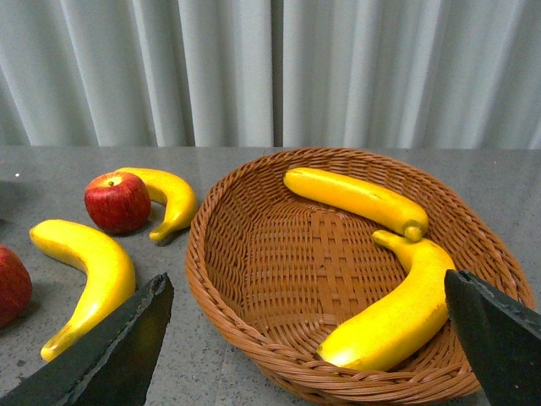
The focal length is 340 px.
How big is the gap between the gripper tips and the apple basket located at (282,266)?
24 centimeters away.
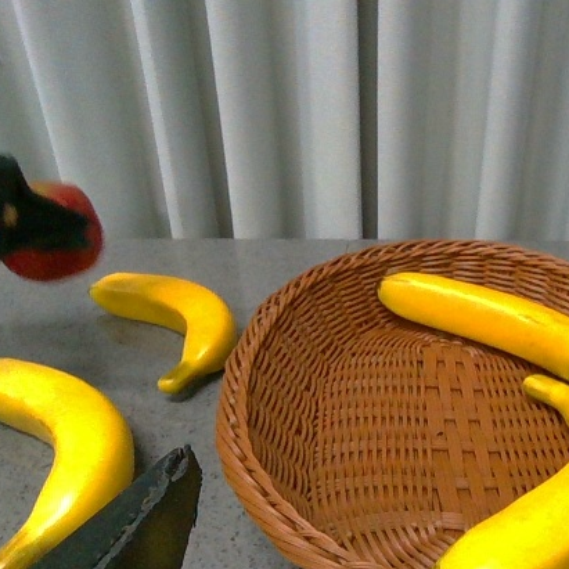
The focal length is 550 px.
How big is the gap between the gripper tips and the banana basket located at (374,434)?
23 centimeters away.
